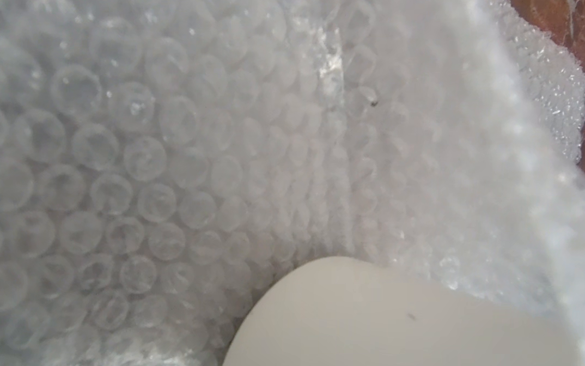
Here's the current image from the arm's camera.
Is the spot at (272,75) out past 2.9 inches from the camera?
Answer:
yes
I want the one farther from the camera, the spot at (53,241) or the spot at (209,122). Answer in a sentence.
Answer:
In this photo, of the spot at (53,241) and the spot at (209,122), the more distant one is the spot at (209,122).
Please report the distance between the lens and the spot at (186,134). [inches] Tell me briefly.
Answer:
The spot at (186,134) is at a depth of 4 inches.
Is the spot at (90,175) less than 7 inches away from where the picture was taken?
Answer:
yes
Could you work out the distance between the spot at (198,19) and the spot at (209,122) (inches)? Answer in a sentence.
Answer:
From the spot at (198,19) to the spot at (209,122) it is 1 inch.
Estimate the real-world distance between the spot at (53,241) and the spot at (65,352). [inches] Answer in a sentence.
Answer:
In the real scene, the spot at (53,241) and the spot at (65,352) are separated by 1 inch, point to point.
